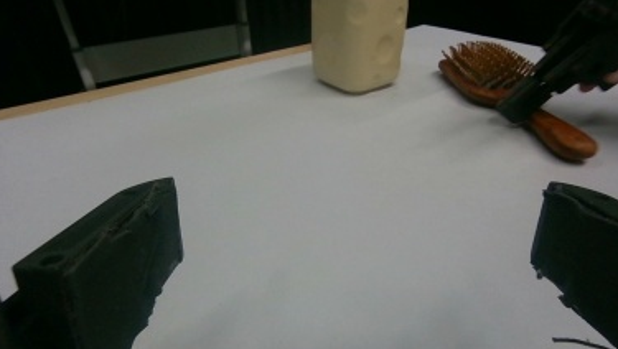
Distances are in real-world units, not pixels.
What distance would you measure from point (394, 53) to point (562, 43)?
154mm

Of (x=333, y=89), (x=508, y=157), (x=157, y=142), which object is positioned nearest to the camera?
(x=508, y=157)

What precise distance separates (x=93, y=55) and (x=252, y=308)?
5.530ft

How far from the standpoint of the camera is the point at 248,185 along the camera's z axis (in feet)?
0.824

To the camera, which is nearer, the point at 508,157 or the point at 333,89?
the point at 508,157

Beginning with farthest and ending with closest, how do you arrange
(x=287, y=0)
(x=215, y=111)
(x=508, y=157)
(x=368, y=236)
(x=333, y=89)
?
(x=287, y=0) > (x=333, y=89) > (x=215, y=111) > (x=508, y=157) > (x=368, y=236)

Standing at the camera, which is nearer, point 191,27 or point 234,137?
point 234,137

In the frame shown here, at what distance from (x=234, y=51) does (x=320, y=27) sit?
5.346 ft

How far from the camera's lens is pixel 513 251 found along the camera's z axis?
0.194m

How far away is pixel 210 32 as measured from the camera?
1753 mm

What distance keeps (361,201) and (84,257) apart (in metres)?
0.189

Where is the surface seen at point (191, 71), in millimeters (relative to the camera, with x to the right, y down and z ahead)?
(-170, -150, 527)

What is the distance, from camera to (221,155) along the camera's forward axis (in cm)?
28.5

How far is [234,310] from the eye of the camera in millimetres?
166

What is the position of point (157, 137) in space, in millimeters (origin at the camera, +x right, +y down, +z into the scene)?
(-131, -32, 313)

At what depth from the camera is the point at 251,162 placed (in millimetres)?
276

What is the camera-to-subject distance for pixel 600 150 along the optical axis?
28.6 cm

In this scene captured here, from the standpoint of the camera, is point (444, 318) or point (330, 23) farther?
point (330, 23)

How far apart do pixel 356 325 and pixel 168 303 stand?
8.9cm

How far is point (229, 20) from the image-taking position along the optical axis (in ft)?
5.974

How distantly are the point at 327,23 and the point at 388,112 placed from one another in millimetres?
114

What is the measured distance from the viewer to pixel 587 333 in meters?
0.152

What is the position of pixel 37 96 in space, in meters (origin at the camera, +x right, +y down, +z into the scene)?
(-1.084, -0.313, 1.455)
